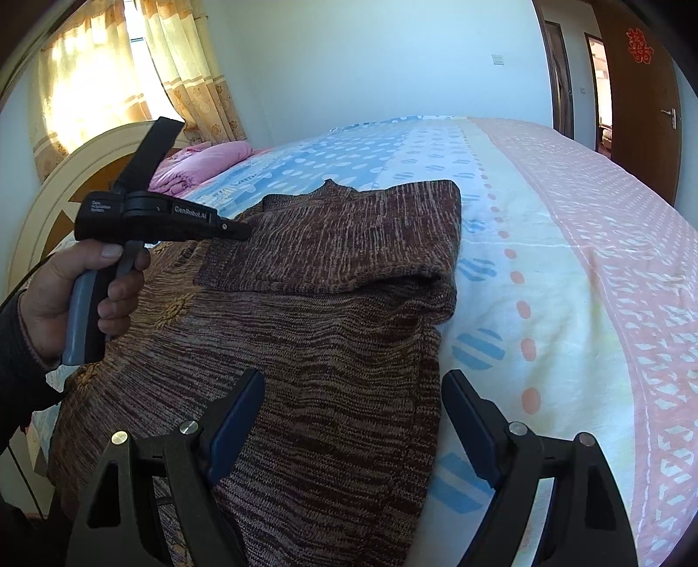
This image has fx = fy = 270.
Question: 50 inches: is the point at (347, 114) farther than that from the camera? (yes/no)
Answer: Yes

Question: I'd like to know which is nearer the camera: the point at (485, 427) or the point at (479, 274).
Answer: The point at (485, 427)

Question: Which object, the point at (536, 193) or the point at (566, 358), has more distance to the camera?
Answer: The point at (536, 193)

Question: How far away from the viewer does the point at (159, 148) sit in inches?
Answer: Approx. 5.7 inches

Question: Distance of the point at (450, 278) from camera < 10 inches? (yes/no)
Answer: Yes

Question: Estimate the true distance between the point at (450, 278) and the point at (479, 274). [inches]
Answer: Approx. 1.4 inches

